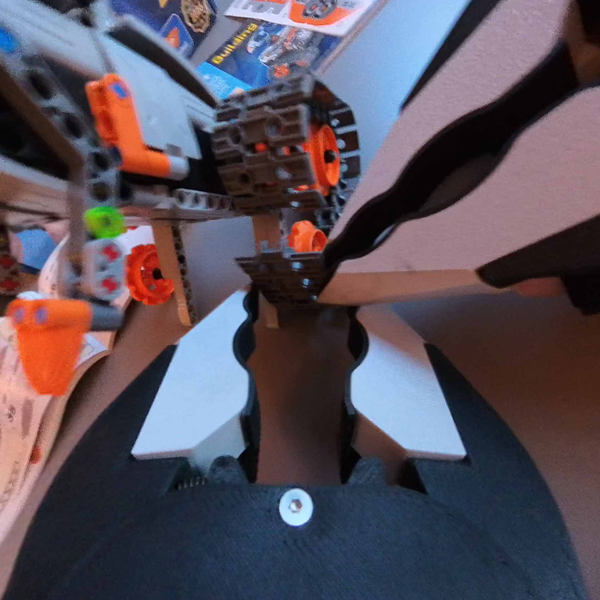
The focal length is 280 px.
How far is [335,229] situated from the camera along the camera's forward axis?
0.10 m

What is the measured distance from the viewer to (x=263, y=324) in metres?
0.17

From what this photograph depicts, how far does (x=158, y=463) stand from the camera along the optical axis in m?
0.06

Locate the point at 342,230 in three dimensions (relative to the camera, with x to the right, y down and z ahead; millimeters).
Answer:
(15, -24, 102)

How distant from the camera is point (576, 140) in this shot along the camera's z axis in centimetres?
5.6

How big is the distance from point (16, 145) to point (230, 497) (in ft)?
0.29

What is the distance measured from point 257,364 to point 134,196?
106 millimetres

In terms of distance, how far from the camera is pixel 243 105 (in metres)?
0.10

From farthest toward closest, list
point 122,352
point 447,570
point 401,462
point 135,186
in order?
point 122,352 → point 135,186 → point 401,462 → point 447,570

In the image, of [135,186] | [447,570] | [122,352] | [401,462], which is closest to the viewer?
[447,570]

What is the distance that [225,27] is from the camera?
0.967 ft

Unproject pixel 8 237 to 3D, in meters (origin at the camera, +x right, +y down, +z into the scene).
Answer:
(-0.103, -0.022, 0.103)

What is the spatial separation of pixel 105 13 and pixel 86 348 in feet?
0.65

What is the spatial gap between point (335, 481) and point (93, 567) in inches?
4.31

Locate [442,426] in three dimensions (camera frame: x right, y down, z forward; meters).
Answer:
(0.034, 0.030, 0.066)

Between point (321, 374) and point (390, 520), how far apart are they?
4.03 inches

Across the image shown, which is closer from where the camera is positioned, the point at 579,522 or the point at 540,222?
the point at 540,222

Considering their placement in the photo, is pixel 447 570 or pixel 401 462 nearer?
pixel 447 570

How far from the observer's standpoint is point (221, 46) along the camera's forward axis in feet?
0.91

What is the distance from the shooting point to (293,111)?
98mm

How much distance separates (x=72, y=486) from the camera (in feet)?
0.19

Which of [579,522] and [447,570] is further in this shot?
[579,522]

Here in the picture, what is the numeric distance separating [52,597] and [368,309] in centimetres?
10.1
